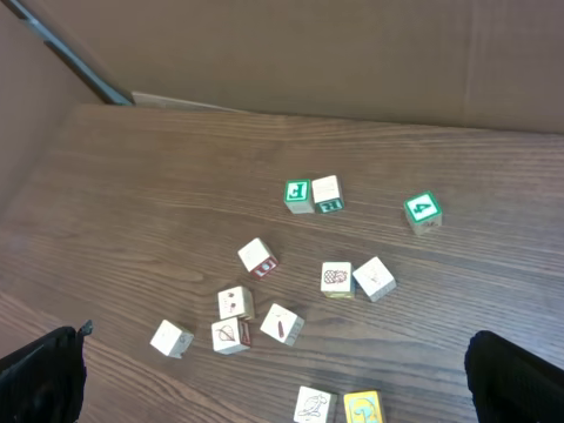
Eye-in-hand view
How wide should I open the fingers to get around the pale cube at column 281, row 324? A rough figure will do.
0.04 m
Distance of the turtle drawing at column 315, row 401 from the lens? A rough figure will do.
0.34 m
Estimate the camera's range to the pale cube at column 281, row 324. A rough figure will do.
0.39 m
